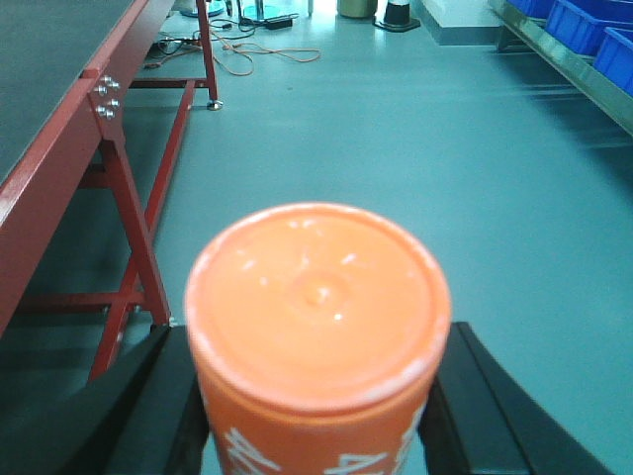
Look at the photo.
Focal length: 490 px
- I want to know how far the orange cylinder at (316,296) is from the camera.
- Estimated at 0.3 feet.
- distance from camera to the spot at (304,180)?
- Somewhere near 6.4 feet.
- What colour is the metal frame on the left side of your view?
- The metal frame on the left is dark red.
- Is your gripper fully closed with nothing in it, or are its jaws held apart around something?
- Held apart around something
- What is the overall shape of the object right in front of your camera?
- Roughly cylindrical, with a rounded top
